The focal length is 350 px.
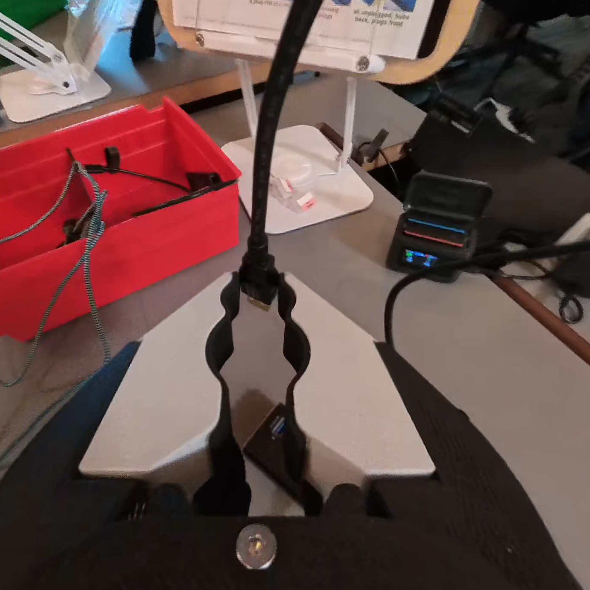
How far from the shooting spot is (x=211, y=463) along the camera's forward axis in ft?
0.229

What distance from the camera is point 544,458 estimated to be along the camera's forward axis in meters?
0.293

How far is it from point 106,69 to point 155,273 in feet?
1.721

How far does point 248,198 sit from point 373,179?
0.180 meters

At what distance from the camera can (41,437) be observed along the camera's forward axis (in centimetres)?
6.4

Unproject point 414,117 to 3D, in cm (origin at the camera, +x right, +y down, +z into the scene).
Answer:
(19.1, -29.4, 61.1)

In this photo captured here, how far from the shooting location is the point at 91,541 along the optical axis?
0.047 metres

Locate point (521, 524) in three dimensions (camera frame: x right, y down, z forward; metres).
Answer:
(0.036, 0.037, 0.059)

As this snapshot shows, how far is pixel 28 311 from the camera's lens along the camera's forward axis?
0.307 m

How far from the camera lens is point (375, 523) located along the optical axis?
0.053 meters

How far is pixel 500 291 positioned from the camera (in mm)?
393

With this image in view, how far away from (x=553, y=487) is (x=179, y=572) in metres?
0.332

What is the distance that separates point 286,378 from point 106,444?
0.268 meters

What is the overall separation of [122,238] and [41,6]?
3.038 ft

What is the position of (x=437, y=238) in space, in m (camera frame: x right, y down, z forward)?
(0.138, -0.055, 0.365)

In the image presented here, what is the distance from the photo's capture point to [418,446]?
7.0 centimetres

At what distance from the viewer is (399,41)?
33.4 cm
